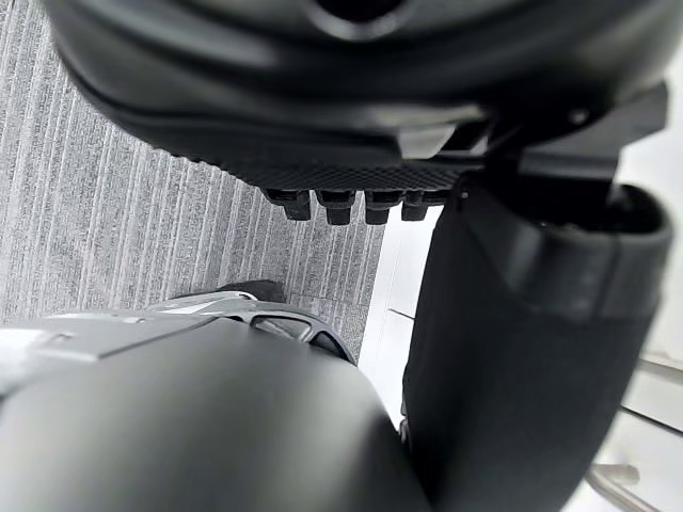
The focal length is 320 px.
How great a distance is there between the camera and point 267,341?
96 mm

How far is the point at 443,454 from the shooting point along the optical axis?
0.204 ft

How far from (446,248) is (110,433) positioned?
0.07 m

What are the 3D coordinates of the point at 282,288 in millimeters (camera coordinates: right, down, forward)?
(-132, 30, 572)

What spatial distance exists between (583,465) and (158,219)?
0.59m

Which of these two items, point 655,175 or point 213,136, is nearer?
point 213,136

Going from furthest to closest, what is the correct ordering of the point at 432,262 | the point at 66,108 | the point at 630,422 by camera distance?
the point at 66,108
the point at 630,422
the point at 432,262

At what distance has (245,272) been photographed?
0.55m

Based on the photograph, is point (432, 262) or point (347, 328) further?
point (347, 328)

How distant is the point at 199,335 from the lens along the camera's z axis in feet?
0.30

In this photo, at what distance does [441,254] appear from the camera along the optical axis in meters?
0.06

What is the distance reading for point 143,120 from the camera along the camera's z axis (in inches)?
2.07

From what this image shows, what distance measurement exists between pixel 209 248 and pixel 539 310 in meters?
0.56

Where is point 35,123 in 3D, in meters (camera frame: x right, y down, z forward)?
(-0.470, -0.219, 0.458)

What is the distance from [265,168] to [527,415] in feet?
0.23

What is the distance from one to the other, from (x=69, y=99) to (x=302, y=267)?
0.43 meters

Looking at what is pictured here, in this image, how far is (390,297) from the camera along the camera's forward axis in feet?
1.75

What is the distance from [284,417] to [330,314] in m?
0.54

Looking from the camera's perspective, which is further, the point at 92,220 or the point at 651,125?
the point at 92,220

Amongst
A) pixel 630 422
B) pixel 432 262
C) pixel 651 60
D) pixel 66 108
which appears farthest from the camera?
pixel 66 108

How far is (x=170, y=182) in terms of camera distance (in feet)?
1.68

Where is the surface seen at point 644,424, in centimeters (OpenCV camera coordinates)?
(14.1, 7.5, 15.4)

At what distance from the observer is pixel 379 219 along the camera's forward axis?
14.5 centimetres
